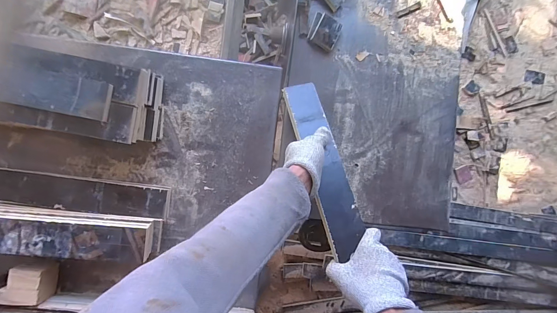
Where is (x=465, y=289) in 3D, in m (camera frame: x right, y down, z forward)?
(0.895, 0.637, 1.404)

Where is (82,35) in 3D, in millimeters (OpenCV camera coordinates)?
(-449, -276, 652)

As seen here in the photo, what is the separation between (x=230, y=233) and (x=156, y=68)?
1.389 feet

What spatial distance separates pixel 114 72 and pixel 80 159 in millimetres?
221

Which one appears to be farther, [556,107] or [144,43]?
[556,107]

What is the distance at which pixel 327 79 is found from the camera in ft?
2.062

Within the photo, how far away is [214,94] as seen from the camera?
60.3 centimetres

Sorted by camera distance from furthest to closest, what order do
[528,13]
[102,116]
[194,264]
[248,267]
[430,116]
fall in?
1. [528,13]
2. [430,116]
3. [102,116]
4. [248,267]
5. [194,264]

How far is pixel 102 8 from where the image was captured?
0.657 meters

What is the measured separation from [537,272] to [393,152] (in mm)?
1367

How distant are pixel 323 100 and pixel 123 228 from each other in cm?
46.2

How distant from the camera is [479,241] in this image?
135.9 cm

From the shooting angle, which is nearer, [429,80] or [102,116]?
[102,116]

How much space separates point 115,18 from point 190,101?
287mm

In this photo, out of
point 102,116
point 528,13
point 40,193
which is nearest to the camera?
point 102,116

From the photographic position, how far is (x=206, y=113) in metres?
0.603

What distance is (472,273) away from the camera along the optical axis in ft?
4.566

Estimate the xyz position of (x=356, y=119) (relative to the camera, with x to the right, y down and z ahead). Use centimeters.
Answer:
(16.7, -8.0, 62.9)

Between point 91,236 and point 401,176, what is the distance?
2.034 ft

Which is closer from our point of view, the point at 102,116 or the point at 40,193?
the point at 102,116

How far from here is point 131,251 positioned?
0.503m

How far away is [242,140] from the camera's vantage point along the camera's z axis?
608 mm

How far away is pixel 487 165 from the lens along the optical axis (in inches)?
56.69
